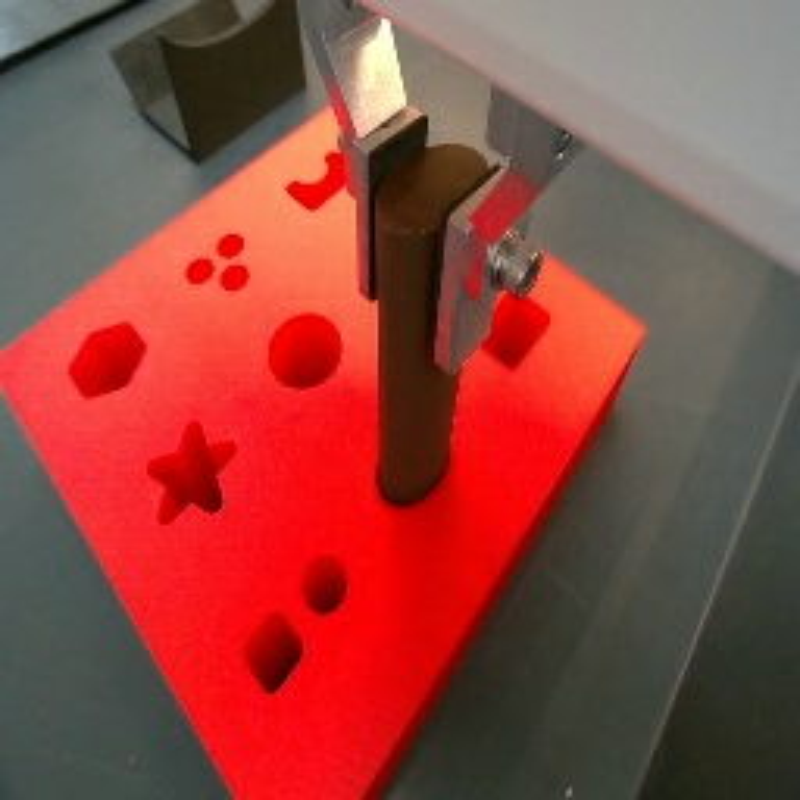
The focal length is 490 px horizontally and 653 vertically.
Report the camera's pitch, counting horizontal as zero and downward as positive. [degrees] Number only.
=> 54
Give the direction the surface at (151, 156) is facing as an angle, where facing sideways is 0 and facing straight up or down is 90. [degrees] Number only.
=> 90
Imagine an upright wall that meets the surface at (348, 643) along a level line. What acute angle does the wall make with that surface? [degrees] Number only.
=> 89
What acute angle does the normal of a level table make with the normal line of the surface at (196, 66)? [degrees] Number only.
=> 90
